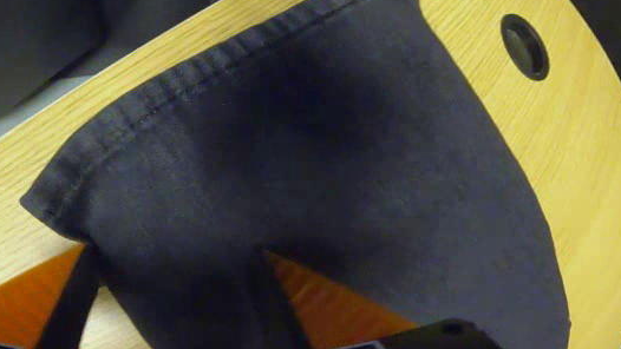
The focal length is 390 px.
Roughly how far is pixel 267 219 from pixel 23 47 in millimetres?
622

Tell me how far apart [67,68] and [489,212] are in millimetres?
843

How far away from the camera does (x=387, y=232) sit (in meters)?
0.199

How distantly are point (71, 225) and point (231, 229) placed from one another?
0.214 feet

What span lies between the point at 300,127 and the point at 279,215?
1.73 inches

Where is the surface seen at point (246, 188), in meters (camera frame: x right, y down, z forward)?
(-0.026, 0.006, 0.155)

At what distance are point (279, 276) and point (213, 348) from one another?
0.188ft

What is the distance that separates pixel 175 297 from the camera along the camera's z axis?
139mm

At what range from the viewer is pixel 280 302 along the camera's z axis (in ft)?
0.344

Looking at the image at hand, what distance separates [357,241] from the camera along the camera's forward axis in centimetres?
19.2

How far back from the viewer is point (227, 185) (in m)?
0.152

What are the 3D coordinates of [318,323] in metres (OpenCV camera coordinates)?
(0.005, 0.043, 0.091)

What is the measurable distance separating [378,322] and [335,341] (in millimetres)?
15

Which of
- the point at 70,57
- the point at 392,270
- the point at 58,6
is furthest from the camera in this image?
the point at 70,57

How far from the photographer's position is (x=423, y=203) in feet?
0.682

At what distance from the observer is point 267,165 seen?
0.160 m

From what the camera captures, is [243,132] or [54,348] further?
[243,132]

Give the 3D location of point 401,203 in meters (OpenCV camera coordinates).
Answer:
(0.050, 0.019, 0.203)

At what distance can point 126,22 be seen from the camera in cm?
63.3

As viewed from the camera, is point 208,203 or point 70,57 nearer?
point 208,203

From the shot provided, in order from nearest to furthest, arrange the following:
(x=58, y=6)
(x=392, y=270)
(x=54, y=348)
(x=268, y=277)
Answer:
(x=54, y=348) < (x=268, y=277) < (x=392, y=270) < (x=58, y=6)

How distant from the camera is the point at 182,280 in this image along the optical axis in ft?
0.458
